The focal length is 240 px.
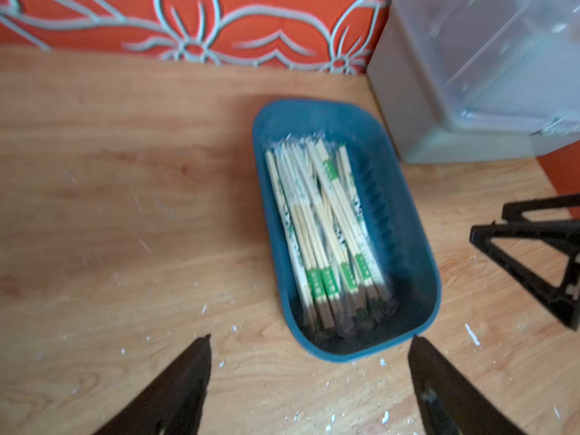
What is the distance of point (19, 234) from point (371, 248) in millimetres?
339

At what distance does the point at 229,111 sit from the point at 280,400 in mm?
312

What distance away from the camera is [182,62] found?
33.2 cm

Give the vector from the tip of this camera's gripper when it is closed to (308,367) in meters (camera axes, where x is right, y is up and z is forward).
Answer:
(0.012, -0.088, 0.144)

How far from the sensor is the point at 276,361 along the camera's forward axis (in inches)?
9.26

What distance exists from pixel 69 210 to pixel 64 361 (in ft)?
0.393

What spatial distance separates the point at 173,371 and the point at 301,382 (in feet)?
0.623

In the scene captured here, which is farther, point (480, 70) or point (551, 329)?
point (551, 329)

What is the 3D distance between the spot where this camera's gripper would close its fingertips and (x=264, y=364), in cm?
16.1

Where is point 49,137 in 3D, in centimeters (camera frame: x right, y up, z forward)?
(-23.8, 7.5, 25.7)

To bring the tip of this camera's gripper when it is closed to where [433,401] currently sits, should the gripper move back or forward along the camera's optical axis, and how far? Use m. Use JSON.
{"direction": "back", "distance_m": 0.026}

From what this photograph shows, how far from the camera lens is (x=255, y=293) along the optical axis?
25.3 centimetres

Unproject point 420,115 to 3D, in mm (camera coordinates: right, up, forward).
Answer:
(176, 129, 313)

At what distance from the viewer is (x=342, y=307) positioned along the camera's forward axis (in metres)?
0.258

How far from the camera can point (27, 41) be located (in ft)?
0.951

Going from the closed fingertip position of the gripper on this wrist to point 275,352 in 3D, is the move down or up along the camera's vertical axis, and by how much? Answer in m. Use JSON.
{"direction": "down", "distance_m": 0.073}

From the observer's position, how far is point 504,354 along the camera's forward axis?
0.987 feet

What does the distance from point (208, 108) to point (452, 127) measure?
1.004 feet

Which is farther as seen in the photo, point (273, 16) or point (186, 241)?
point (273, 16)

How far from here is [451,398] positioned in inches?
2.47

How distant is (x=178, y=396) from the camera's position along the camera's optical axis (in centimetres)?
8.1

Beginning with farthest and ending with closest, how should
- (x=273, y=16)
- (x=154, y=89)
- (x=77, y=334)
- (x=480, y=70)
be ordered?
(x=273, y=16) > (x=154, y=89) > (x=480, y=70) > (x=77, y=334)

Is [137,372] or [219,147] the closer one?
[137,372]

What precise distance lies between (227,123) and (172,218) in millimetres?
134

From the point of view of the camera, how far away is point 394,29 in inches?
12.96

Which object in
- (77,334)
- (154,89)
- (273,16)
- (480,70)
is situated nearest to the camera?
(77,334)

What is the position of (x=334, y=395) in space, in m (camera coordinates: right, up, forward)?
(0.044, -0.160, 0.236)
